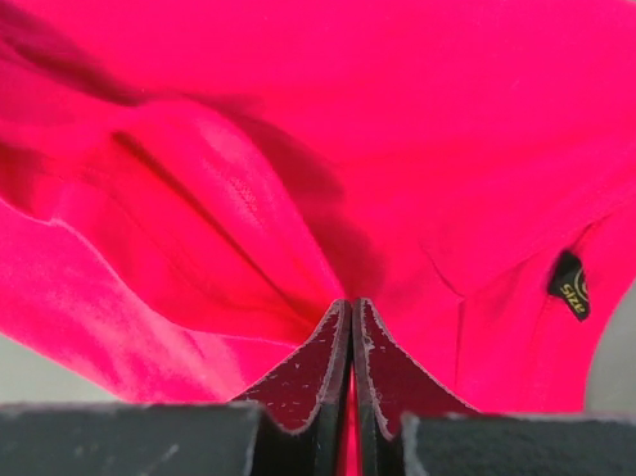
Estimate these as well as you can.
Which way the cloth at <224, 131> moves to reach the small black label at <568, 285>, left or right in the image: right.
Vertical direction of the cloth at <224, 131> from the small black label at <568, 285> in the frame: up
